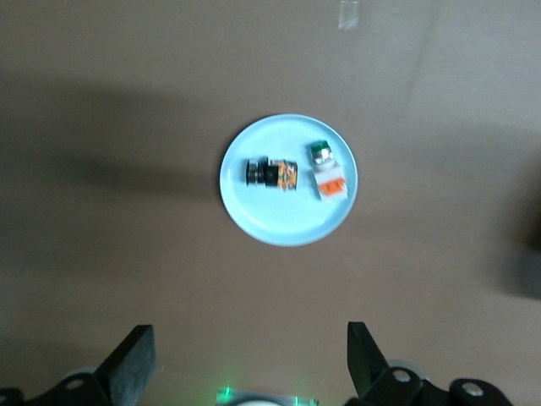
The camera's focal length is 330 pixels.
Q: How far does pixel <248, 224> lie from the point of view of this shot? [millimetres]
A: 471 millimetres
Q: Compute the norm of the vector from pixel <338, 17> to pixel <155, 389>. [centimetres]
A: 68.9 centimetres
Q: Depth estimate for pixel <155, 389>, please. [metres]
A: 0.621 metres
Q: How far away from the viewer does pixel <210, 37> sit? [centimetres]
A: 38.7 centimetres
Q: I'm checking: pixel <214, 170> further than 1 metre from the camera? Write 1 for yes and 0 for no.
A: 0
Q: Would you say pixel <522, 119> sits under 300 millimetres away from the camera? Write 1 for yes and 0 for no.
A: 0
